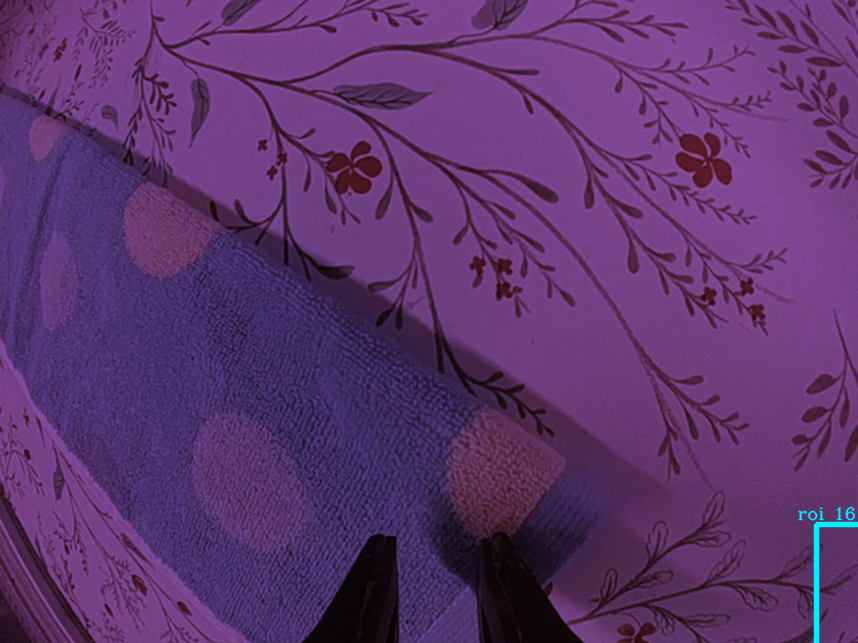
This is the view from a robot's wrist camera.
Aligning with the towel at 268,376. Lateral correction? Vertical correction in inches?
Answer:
1.8 inches to the left, then 0.9 inches up
